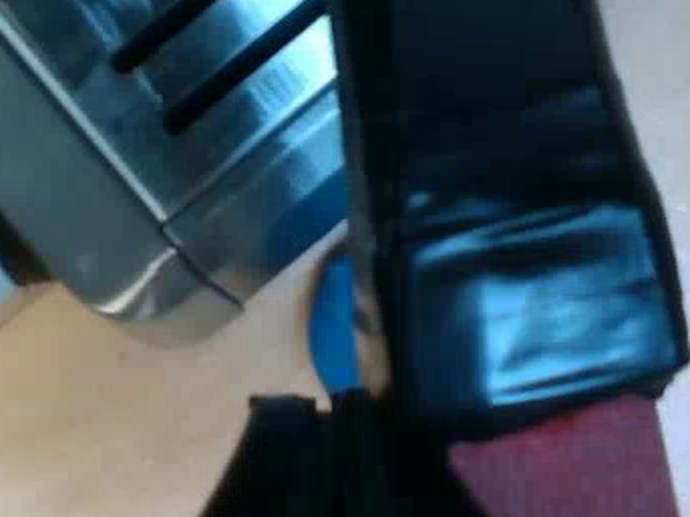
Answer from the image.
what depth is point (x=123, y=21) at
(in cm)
23.2
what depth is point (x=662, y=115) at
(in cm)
30.0
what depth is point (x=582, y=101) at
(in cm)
9.7
